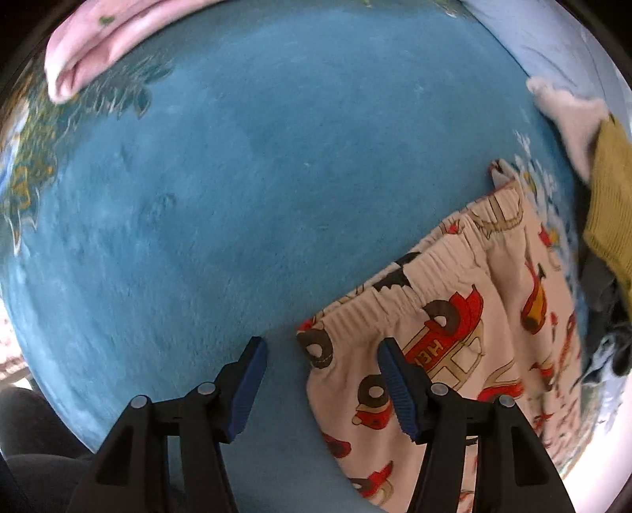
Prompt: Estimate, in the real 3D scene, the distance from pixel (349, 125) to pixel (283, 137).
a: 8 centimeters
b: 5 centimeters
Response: b

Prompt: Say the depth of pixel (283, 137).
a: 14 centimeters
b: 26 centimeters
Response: a

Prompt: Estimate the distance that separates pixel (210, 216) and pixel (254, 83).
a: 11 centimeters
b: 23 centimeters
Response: a

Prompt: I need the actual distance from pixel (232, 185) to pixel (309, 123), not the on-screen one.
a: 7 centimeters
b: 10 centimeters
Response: a

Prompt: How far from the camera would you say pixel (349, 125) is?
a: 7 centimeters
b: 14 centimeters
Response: b

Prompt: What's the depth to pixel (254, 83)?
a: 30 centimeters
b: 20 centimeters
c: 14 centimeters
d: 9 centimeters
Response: c

